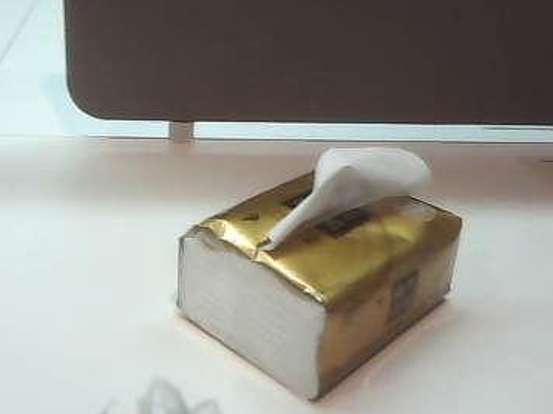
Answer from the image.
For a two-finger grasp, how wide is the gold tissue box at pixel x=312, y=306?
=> 0.132 metres
